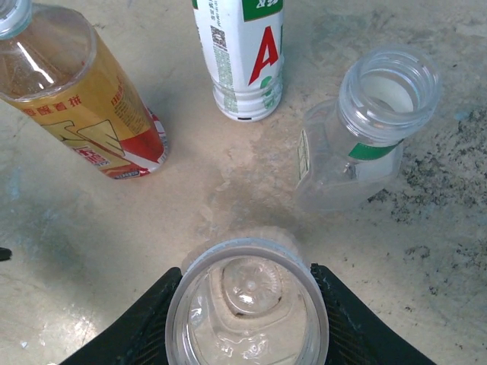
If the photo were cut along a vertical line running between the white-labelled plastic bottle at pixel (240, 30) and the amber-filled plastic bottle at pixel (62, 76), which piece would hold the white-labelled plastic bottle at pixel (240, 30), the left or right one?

right

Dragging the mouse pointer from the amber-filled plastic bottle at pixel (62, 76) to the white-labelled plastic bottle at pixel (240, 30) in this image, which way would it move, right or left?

right

